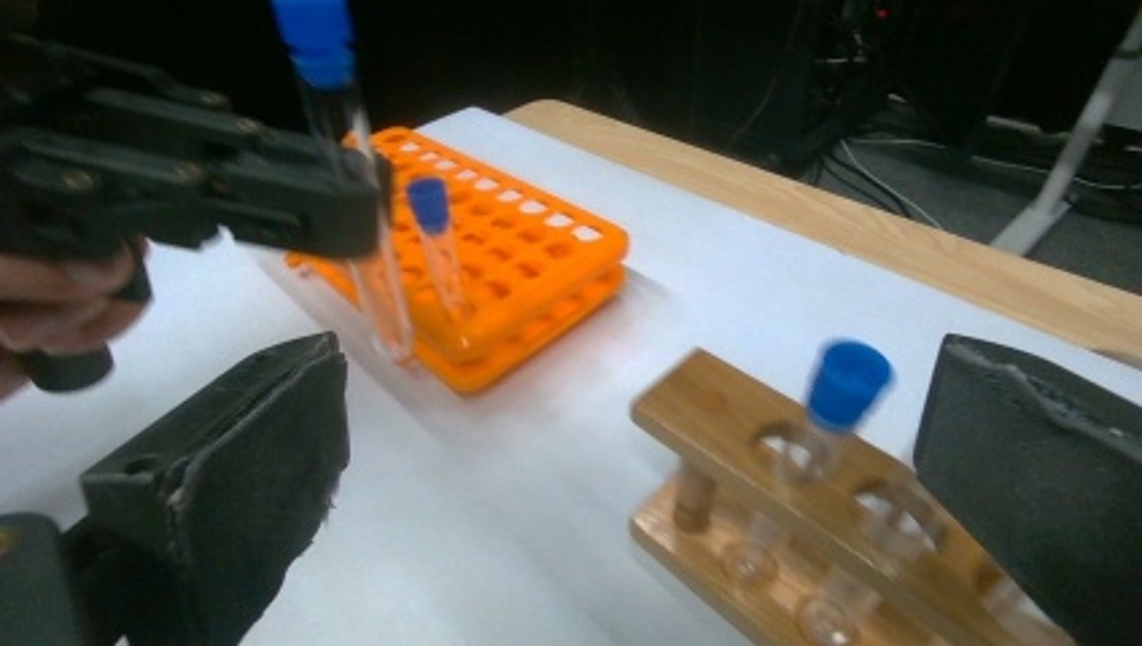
Query: If the blue cap at (855, 370) drifted to the left in the image and the blue-capped test tube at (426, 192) didn't move, would the two get closer horizontally?
Result: yes
Query: If a robot mixed up left and right and fetched what it thought was the right one of the blue-capped test tube and the blue cap at (855, 370) in this image, which would it bring, the blue cap at (855, 370) or the blue-capped test tube?
Result: the blue-capped test tube
Query: Which of the blue-capped test tube or the blue cap at (855, 370) could the wrist camera touch with a longer straight move?
Result: the blue-capped test tube
Query: Imagine walking toward the camera from a point far beyond both objects along its line of sight. Which would you reach first, the blue cap at (855, 370) or the blue-capped test tube?
Result: the blue-capped test tube
